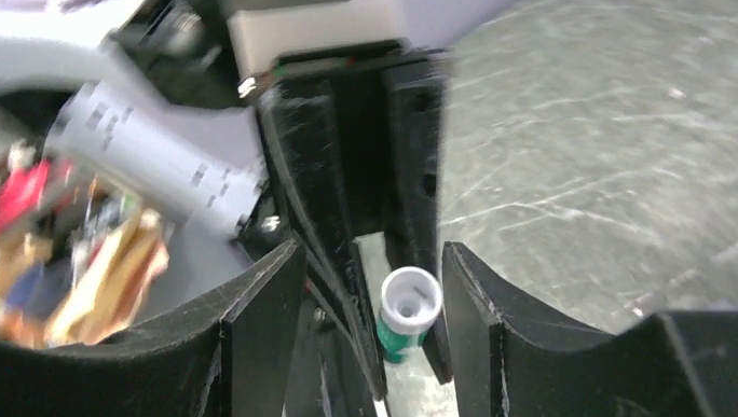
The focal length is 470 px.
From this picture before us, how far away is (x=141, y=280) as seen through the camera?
760mm

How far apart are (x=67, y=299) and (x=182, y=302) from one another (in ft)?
0.740

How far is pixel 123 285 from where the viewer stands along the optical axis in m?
0.756

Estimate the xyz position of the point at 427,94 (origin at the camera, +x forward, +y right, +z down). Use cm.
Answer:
(16.4, 2.1, -4.1)

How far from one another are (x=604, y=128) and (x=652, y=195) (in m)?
0.106

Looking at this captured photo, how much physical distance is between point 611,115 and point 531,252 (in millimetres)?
194

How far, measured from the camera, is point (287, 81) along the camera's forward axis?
158 mm

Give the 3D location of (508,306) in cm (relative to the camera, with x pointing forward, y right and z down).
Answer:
(8.9, 2.7, 1.9)

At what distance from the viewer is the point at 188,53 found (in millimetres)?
257

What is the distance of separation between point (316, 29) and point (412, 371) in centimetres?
40.5

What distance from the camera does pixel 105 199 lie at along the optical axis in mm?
1072

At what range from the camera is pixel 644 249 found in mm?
431

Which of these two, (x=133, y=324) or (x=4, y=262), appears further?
(x=4, y=262)

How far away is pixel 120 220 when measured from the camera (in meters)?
0.958

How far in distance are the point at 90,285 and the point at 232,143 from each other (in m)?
0.315

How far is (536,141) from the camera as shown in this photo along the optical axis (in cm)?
56.3

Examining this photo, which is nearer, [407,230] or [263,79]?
[263,79]

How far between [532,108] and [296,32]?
498mm

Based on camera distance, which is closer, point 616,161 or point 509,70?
point 616,161

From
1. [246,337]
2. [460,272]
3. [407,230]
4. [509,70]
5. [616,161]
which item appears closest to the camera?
[246,337]

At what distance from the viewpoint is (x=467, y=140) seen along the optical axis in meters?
0.624

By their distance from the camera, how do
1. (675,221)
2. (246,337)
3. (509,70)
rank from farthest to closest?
1. (509,70)
2. (675,221)
3. (246,337)

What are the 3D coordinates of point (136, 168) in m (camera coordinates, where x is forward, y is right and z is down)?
(0.465, -0.226, -0.039)
